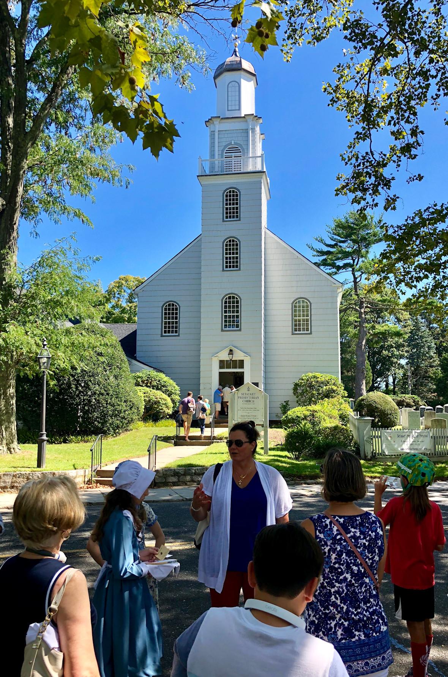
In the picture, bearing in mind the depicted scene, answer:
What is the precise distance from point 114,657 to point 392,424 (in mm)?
23921

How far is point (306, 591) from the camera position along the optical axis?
1.74 meters

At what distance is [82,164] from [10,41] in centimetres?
384

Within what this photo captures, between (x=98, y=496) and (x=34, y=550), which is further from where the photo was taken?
(x=98, y=496)

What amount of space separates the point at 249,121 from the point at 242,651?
29487 millimetres

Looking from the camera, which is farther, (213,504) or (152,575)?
(213,504)

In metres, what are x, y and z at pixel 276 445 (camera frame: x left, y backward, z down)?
(-1.96, -18.80, 3.99)

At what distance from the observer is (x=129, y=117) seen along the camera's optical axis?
4367 millimetres

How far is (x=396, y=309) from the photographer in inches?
1244

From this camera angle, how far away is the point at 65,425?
1864cm

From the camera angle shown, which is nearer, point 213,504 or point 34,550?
point 34,550

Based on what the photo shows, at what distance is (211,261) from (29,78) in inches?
523

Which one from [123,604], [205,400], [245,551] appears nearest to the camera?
[123,604]

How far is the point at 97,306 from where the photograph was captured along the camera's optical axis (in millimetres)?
16359

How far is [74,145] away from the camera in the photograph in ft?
51.8

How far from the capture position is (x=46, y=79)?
15523mm

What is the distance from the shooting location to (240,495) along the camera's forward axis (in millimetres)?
3594

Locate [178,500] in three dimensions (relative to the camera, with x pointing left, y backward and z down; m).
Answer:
(0.98, -10.87, 3.49)

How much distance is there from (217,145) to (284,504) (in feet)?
89.8

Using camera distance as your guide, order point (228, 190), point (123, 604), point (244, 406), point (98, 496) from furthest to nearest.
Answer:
point (228, 190), point (244, 406), point (98, 496), point (123, 604)

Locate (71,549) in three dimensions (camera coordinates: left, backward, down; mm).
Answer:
(2159, -7133, 2985)

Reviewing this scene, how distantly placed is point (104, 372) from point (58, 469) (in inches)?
303

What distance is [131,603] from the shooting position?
9.55 ft
